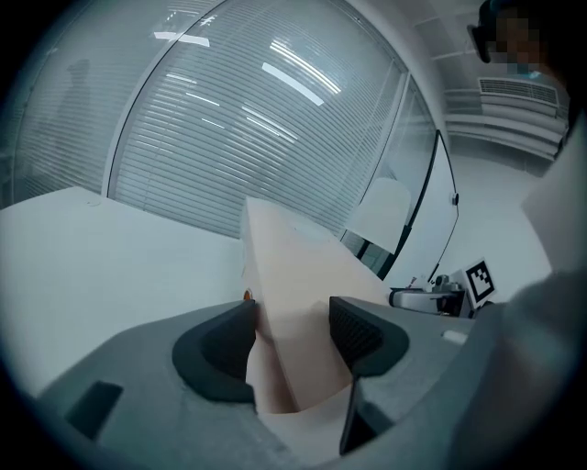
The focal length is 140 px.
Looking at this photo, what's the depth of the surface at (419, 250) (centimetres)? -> Close to 64.7 cm.
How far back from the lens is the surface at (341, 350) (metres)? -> I'd say 0.070 m.
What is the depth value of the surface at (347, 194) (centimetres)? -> That's 67.0 cm.
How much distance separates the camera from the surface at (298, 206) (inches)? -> That's 23.7 in.
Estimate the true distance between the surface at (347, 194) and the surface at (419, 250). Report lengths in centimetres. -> Around 55.7 cm.
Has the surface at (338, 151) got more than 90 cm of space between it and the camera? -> no
